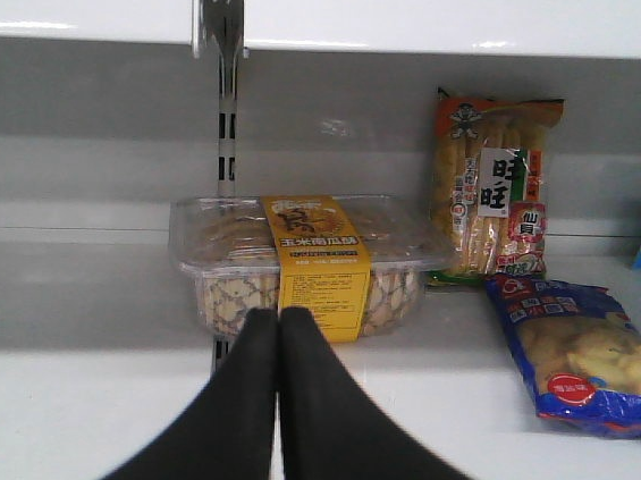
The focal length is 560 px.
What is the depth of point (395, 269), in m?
0.45
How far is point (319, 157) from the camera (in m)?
0.62
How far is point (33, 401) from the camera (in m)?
0.41
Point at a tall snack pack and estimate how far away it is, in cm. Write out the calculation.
Location: (488, 207)
Edge pixels: (489, 274), (500, 102)
Size in pixels = sqrt((500 - 489)^2 + (274 - 102)^2) = 172 px
Real size ≈ 17.6 cm
Depth = focal length * real size / size in pixels = 560 * 17.6 / 172 = 57.3 cm
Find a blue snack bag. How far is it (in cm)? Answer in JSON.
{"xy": [574, 343], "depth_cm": 44.0}
